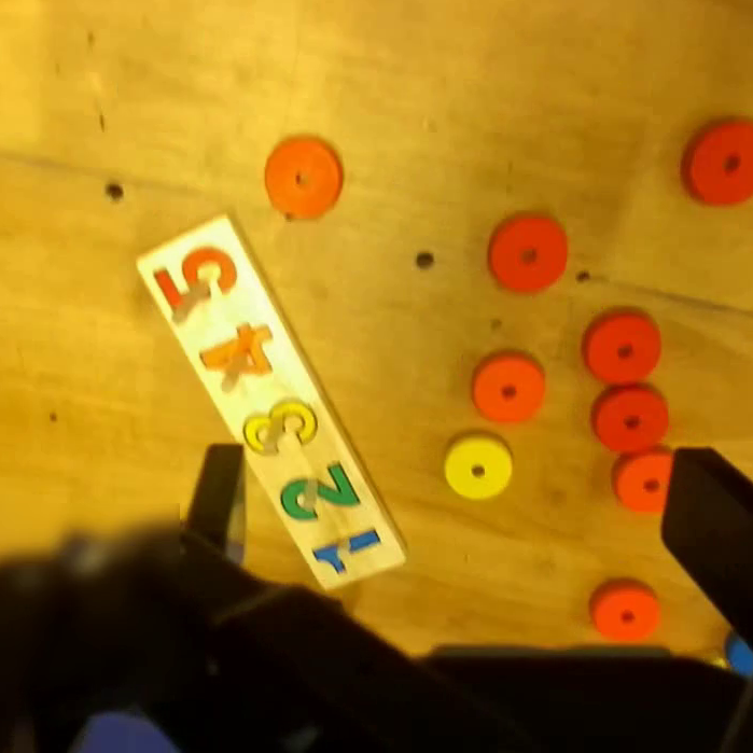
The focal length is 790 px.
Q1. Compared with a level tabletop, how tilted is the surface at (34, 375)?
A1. 0°

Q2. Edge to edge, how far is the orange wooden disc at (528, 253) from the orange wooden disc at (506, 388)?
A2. 3.6 cm

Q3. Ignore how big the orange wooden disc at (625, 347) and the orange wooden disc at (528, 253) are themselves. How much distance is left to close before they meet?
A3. 3.2 cm

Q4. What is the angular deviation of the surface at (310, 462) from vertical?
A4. 89°

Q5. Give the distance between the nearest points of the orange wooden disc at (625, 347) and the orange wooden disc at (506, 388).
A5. 2.1 cm

